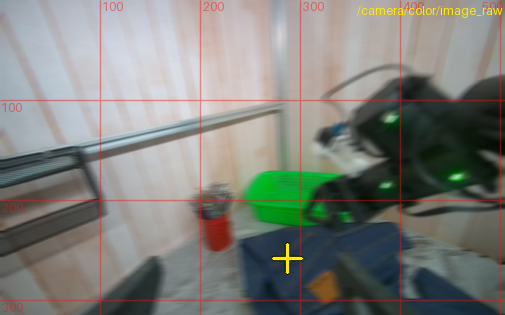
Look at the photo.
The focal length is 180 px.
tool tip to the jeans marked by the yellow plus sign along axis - 20.9 cm
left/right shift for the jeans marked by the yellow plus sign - 9.2 cm right
